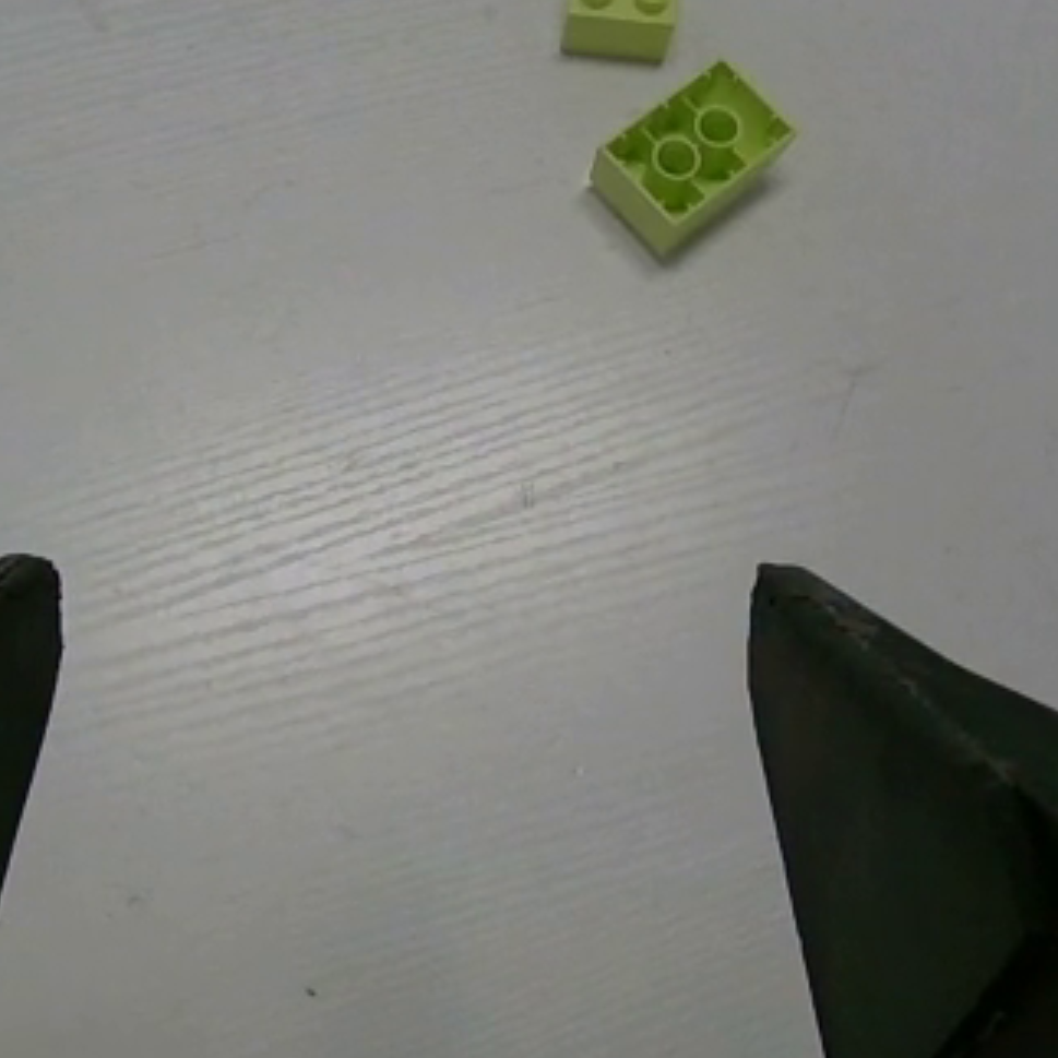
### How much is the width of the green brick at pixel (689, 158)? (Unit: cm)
Around 3.5cm

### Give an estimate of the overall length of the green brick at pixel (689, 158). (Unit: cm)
Around 5.2cm

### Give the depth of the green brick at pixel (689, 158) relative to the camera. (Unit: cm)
Around 35.9cm

